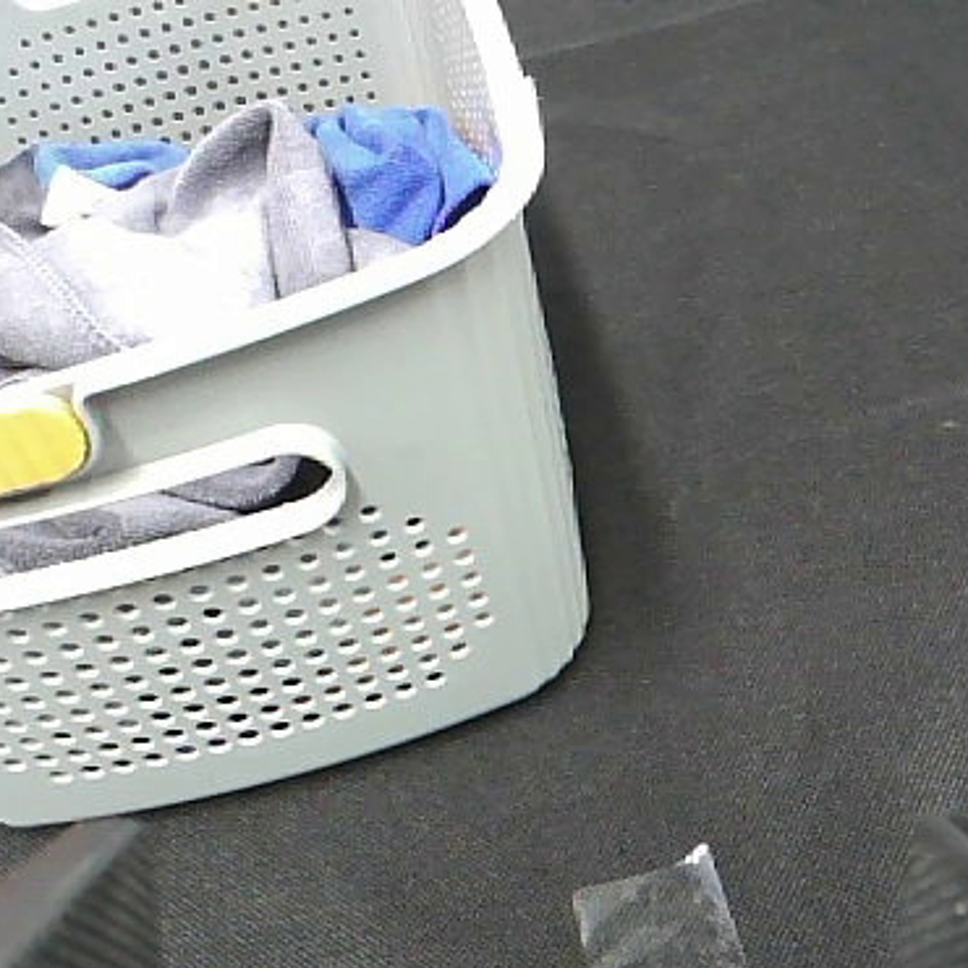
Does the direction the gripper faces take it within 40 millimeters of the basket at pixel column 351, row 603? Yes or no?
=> No.
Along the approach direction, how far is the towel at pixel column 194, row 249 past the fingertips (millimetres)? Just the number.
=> 358
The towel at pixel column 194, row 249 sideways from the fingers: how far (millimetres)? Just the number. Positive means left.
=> 109
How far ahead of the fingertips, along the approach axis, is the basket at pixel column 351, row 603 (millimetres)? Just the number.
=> 246
